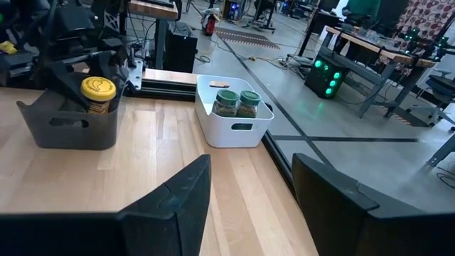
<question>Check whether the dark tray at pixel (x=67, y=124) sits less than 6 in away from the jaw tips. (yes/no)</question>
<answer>No</answer>
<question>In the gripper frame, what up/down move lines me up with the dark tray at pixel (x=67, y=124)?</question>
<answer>Down 2.7 in</answer>
